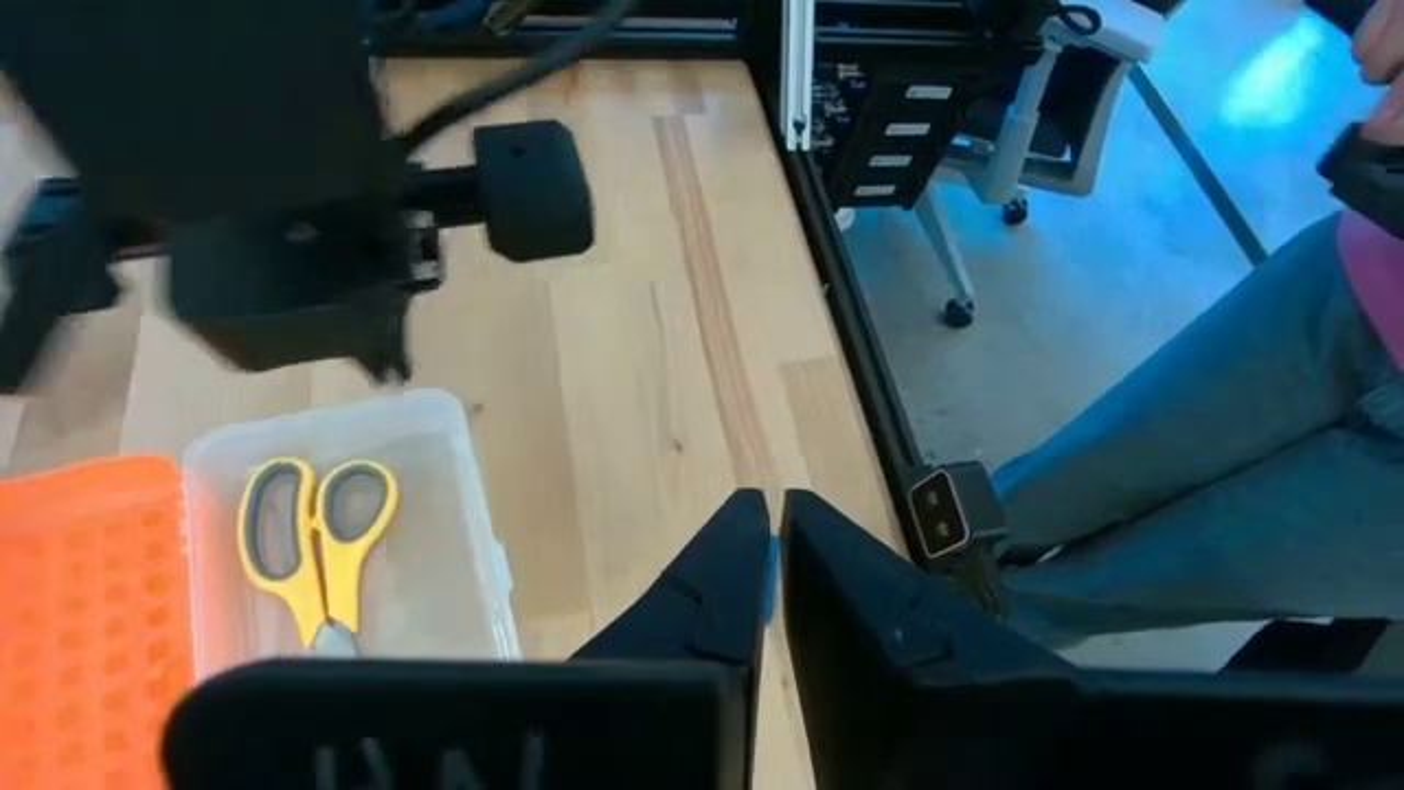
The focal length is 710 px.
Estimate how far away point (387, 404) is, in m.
0.384
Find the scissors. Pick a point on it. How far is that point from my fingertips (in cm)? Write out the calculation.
Where the fingertips would meet: at (774, 526), depth ≈ 11.0 cm
Scissors: at (314, 523), depth ≈ 36.2 cm
Ahead = object depth - fingertip depth = 36.2 - 11.0 = 25.2 cm
Right of the fingertips ≈ -21.2 cm
Down from the fingertips ≈ 4.3 cm
Straight-line distance = √(ahead² + right² + down²) = √(25.2² + (-21.2)² + 4.3²) = 33.2 cm
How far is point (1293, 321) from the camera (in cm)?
67.8
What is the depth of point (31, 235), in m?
0.217
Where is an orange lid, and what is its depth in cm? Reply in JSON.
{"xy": [95, 589], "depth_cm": 33.4}
